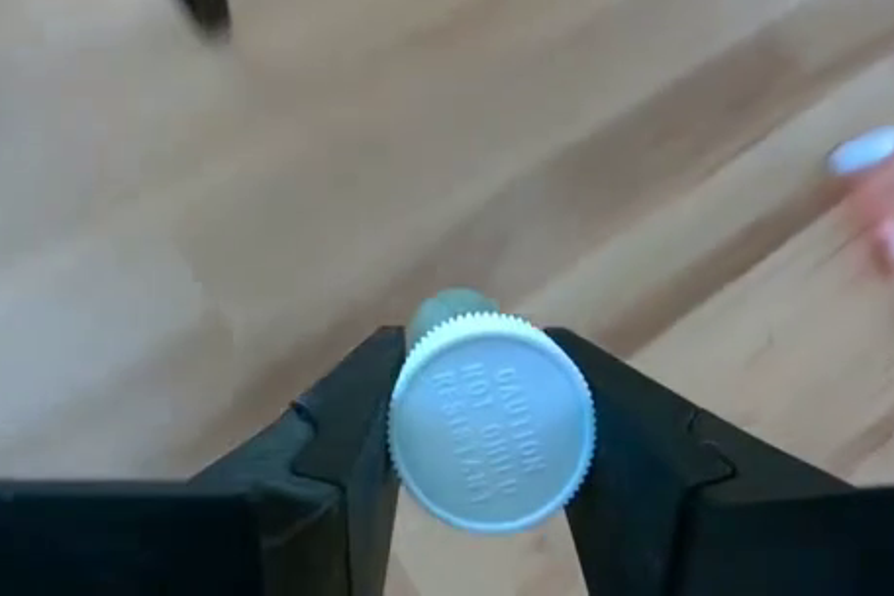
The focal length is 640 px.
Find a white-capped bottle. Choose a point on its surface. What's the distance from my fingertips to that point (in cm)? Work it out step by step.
Where the fingertips would meet: pixel (485, 360), depth ≈ 11.0 cm
White-capped bottle: pixel (493, 424), depth ≈ 8.0 cm
Ahead = object depth - fingertip depth = 8.0 - 11.0 = -3.0 cm
Right of the fingertips ≈ -0.2 cm
Down from the fingertips ≈ 0.3 cm
Distance = √(ahead² + right² + down²) = √((-3.0)² + (-0.2)² + 0.3²) = 3.0 cm
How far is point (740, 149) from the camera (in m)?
0.280
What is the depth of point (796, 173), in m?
0.285
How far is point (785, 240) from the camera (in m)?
0.280
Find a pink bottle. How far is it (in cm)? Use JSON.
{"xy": [883, 212], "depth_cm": 29.3}
